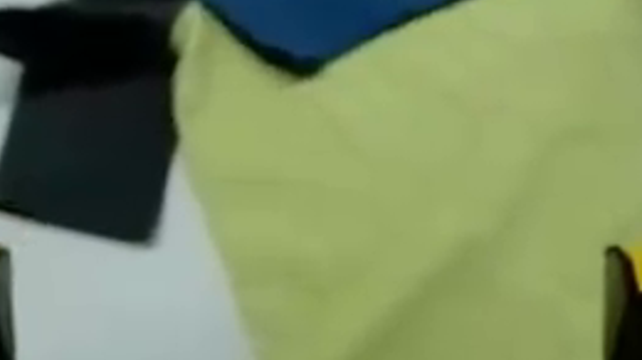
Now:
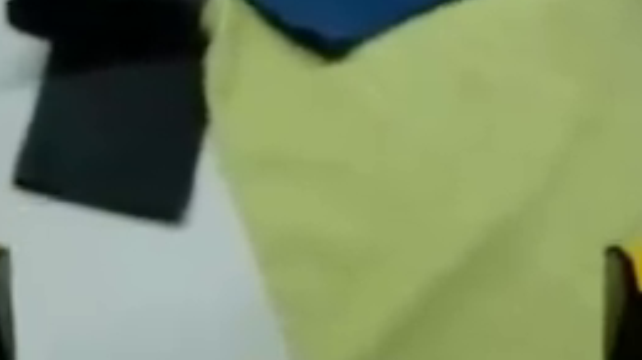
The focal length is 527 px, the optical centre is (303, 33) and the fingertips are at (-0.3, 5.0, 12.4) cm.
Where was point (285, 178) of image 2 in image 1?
[255, 196]
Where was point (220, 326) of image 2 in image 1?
[193, 343]
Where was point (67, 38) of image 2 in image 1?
[39, 59]
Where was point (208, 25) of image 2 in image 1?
[177, 44]
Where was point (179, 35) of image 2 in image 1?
[148, 54]
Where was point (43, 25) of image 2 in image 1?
[15, 47]
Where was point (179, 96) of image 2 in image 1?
[149, 115]
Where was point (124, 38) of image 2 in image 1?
[95, 58]
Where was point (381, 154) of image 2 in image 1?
[352, 170]
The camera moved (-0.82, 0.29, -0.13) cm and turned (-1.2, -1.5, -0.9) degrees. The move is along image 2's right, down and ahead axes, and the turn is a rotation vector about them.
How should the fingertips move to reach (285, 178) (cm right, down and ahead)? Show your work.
Same point in image 1: (255, 196)
Lens distortion: too large to triangulate
Estimated depth ≈ 22.3 cm
Right of the camera ≈ -0.8 cm
Down from the camera ≈ 6.4 cm
From the fingertips = (right, down, depth) − fingertips = (-0.8, 6.4, 22.3) − (-0.3, 5.0, 12.4) = (-0.5, 1.4, 9.9) cm
If I closed now, would that point be between the fingertips? no
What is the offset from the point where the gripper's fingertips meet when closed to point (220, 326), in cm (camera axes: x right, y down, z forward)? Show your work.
Same point in image 1: (193, 343)
Lens distortion: too large to triangulate
Estimated depth ≈ 17.5 cm
Right of the camera ≈ -3.1 cm
Down from the camera ≈ 11.1 cm
From the fingertips = (right, down, depth) − fingertips = (-3.1, 11.1, 17.5) − (-0.3, 5.0, 12.4) = (-2.8, 6.1, 5.1) cm
If I closed now, would that point be between the fingertips? no
